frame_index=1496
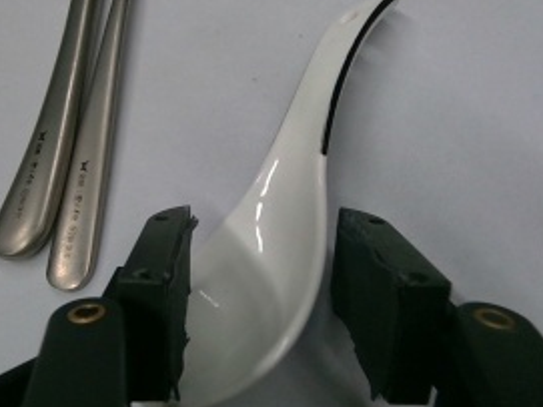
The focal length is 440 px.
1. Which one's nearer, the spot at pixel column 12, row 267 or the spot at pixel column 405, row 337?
the spot at pixel column 405, row 337
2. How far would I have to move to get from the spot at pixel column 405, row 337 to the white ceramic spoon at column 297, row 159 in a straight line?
4.6 cm
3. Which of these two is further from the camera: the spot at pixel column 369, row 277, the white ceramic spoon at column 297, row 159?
the white ceramic spoon at column 297, row 159
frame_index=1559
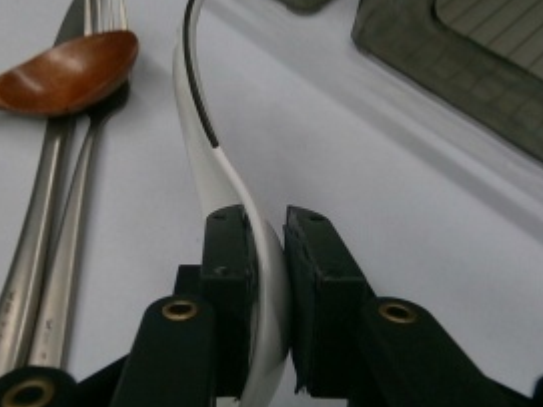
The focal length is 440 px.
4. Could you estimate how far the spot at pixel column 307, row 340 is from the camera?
7.7 cm
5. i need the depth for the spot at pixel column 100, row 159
17.9 cm
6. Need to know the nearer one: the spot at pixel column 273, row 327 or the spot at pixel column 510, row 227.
the spot at pixel column 273, row 327
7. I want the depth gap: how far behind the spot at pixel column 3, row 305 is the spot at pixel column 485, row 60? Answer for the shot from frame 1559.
3.0 cm
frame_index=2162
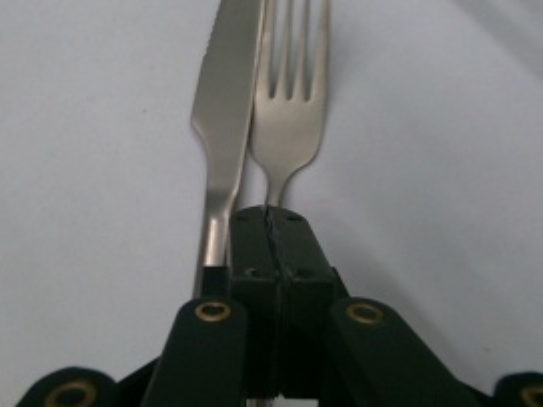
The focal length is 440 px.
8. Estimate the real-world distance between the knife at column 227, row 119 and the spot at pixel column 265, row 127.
1.3 cm
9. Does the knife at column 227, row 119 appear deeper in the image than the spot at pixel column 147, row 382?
yes
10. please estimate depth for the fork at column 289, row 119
14.5 cm
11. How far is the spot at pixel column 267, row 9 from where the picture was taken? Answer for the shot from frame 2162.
15.6 cm
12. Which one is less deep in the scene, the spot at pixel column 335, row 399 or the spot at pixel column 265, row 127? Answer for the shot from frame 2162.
the spot at pixel column 335, row 399
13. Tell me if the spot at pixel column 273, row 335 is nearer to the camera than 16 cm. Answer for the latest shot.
yes
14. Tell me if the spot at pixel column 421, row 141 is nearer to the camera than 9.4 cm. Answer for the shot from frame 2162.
no
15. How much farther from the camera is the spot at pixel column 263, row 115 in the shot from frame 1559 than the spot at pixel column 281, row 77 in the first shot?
5.5 cm
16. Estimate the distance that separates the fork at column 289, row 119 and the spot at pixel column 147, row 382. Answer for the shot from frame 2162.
10.2 cm
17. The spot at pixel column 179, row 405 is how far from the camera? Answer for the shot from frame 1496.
8.3 cm
